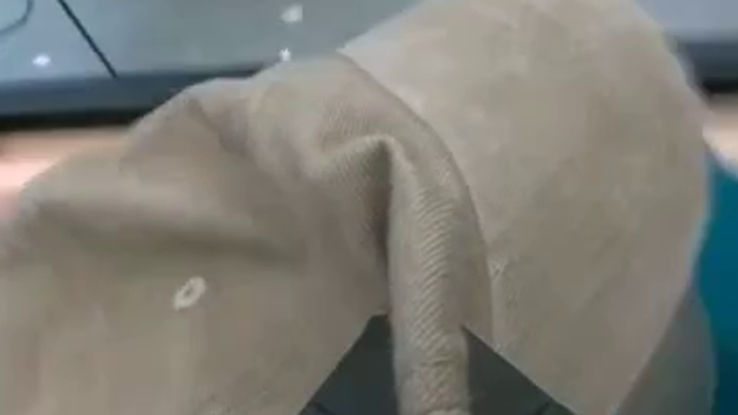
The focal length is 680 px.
<question>Which is closer to the camera if you compare pixel (714, 278) and the beige hat @ (374, 209)? Tell me briefly.</question>
<answer>It looks like the beige hat @ (374, 209) is nearer.</answer>
<question>Pixel (326, 23) and pixel (340, 96): which one is nearer to the camera? Tell me briefly.</question>
<answer>pixel (340, 96)</answer>
<question>What is the Euclidean distance between pixel (591, 153) and the beige hat @ (374, 209)? (in cm) Roughly is fine. Tell me briefly.</question>
<answer>roughly 5 centimetres</answer>
